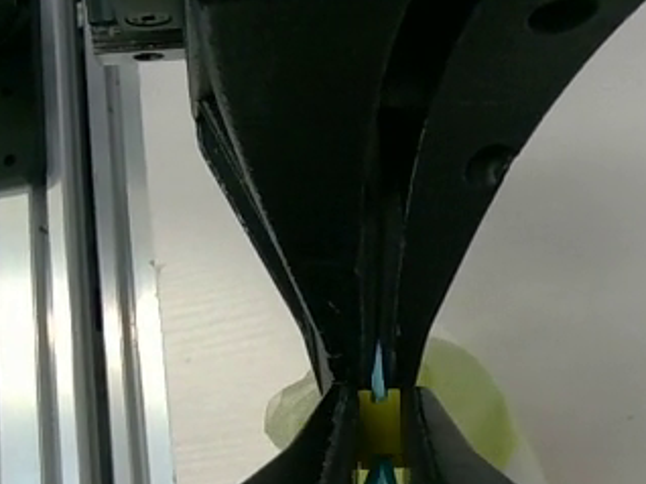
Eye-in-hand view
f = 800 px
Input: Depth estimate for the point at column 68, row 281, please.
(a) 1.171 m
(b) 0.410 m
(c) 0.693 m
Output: (b)
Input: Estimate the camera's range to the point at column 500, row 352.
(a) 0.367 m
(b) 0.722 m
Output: (a)
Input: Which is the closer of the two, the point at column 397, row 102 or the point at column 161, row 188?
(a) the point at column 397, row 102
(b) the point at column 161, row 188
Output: (a)
